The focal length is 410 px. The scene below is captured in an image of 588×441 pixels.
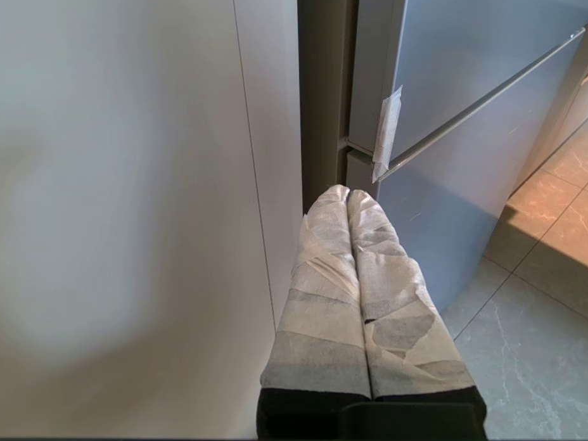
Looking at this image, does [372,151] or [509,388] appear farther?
[509,388]

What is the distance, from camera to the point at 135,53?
289 mm

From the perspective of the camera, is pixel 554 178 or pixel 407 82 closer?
pixel 407 82

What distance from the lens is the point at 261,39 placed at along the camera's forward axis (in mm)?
332

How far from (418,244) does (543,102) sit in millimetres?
398

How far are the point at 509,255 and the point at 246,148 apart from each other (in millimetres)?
1211

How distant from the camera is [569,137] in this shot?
1.722m

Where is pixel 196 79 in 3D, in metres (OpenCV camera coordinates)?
(-0.076, -0.110, 0.326)

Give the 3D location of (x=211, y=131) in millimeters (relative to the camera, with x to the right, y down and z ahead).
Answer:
(-72, -77, 361)

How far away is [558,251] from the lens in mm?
1325

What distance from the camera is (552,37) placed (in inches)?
24.34

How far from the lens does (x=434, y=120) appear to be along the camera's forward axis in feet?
1.546

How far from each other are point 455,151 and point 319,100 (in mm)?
241

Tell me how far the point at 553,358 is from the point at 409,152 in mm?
954

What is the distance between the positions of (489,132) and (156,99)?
0.518 meters

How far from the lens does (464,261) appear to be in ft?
3.309

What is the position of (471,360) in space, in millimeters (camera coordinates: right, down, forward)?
(483, 380, 1094)

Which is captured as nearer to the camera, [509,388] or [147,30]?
[147,30]

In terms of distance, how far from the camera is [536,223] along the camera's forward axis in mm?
1407

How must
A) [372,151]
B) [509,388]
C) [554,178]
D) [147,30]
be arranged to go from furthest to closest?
[554,178]
[509,388]
[372,151]
[147,30]

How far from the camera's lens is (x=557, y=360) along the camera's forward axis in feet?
3.553

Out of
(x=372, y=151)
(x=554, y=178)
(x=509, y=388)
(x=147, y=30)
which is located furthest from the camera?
(x=554, y=178)

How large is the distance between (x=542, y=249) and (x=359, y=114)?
47.49 inches
